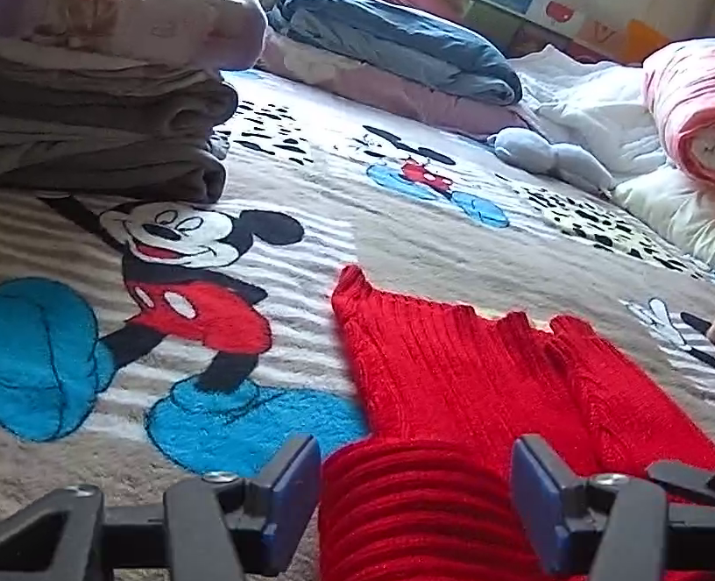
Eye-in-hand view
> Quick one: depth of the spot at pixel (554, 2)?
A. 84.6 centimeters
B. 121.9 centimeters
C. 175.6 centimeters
C.
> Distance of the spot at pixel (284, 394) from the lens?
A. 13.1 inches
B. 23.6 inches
A.
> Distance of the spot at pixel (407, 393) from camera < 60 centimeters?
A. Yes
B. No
A.
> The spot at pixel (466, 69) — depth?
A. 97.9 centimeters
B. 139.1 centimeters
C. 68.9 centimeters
B.
